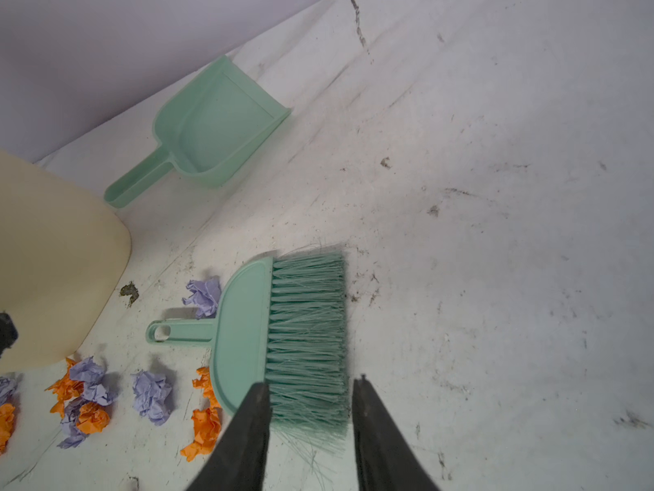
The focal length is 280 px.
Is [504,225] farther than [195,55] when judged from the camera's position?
No

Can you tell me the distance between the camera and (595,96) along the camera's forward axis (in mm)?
201

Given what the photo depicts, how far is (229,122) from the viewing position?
310mm

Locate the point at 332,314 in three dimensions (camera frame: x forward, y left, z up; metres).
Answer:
(0.219, -0.003, -0.050)

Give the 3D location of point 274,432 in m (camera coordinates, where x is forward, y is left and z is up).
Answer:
(0.212, 0.041, -0.133)

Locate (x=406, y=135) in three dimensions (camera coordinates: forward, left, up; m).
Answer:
(0.238, -0.067, 0.088)

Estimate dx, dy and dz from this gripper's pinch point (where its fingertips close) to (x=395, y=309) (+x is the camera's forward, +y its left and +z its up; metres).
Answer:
(0.111, -0.057, 0.005)

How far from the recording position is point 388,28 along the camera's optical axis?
272mm

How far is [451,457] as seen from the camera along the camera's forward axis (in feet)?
0.577

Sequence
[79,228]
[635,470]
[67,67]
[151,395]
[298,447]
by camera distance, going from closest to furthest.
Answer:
[635,470], [298,447], [151,395], [79,228], [67,67]

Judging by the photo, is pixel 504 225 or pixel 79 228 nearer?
pixel 504 225

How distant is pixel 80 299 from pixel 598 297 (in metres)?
0.436

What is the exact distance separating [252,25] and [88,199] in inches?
11.33

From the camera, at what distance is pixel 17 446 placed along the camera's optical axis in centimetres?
29.6

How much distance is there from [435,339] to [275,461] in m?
0.144

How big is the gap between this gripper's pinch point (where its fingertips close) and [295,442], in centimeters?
14.1

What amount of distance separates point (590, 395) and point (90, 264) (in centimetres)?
41.3

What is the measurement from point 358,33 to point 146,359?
37.9cm

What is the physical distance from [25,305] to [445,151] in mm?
392

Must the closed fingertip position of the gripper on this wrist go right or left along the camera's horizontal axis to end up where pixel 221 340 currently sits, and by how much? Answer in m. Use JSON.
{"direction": "left", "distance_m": 0.086}

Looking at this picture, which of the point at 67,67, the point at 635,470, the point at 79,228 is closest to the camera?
the point at 635,470

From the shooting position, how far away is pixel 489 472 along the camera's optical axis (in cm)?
16.9

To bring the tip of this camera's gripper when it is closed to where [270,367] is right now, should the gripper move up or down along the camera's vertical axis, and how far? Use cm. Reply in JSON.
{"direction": "down", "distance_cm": 4.2}

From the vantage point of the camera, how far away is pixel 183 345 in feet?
0.839

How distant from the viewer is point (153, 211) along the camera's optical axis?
321mm

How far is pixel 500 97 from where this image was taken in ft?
0.725

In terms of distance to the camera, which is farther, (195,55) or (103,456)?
(195,55)
